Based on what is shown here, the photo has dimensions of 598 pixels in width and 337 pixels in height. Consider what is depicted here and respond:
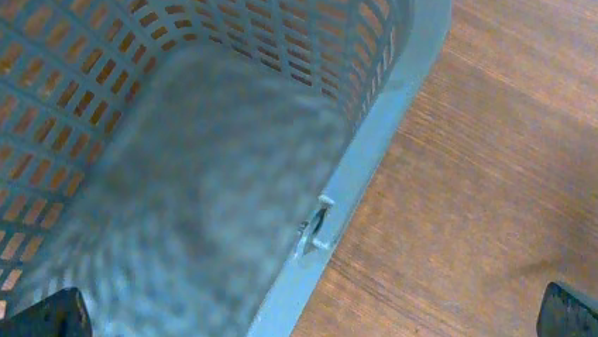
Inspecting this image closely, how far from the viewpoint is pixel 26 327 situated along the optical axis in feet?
0.260

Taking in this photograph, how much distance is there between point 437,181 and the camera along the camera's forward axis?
476 millimetres

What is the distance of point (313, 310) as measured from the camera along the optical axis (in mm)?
464

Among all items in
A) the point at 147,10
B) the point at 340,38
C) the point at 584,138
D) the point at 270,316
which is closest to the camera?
the point at 270,316

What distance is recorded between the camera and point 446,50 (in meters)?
0.507

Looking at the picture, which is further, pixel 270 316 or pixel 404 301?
pixel 404 301

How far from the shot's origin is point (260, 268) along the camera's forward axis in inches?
17.64

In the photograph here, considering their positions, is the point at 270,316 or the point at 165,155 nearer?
the point at 270,316

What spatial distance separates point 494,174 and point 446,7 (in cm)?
30.4

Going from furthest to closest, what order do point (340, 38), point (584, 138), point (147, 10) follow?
point (584, 138) > point (147, 10) > point (340, 38)

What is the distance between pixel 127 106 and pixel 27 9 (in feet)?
0.592

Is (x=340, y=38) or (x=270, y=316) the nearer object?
(x=270, y=316)

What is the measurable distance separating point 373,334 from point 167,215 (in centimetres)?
23.7

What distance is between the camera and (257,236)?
0.455m

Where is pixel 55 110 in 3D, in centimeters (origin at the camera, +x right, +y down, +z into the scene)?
(-20.6, -4.9, 39.4)

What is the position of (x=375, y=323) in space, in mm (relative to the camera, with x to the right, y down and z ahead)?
(76, 152, 454)

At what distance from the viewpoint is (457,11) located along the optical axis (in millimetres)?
515

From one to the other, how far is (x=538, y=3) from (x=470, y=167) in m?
0.212

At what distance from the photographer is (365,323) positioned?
455 millimetres

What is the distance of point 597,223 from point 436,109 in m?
0.197

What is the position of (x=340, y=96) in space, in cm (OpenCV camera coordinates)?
(4.2, -7.2, 45.3)

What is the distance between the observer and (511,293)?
44.3cm

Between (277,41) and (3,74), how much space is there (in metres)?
0.217
